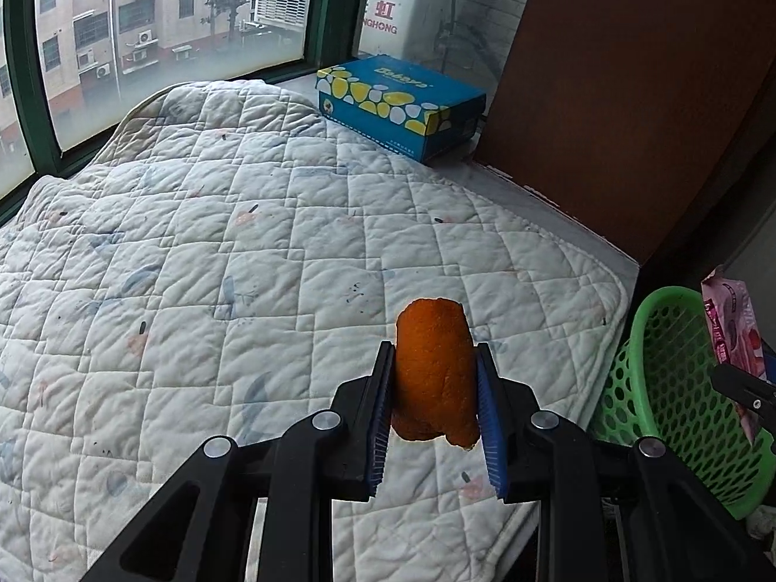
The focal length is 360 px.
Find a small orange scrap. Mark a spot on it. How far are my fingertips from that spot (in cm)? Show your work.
Where the fingertips would meet: pixel (430, 357), depth: about 13.1 cm
Small orange scrap: pixel (436, 365), depth: about 10.2 cm
Forward = object depth - fingertip depth = 10.2 - 13.1 = -2.9 cm
Right of the fingertips: about 0.2 cm
Down from the fingertips: about -0.5 cm
Distance = sqrt(forward^2 + right^2 + down^2) = sqrt((-2.9)^2 + 0.2^2 + (-0.5)^2) = 2.9 cm
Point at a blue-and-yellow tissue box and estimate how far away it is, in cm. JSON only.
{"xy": [413, 111], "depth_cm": 43.4}
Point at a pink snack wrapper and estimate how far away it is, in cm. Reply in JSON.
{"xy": [730, 315], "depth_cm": 16.9}
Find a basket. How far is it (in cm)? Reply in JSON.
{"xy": [658, 392], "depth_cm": 43.1}
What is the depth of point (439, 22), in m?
0.87
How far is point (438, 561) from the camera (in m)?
0.18
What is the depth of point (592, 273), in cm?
40.4
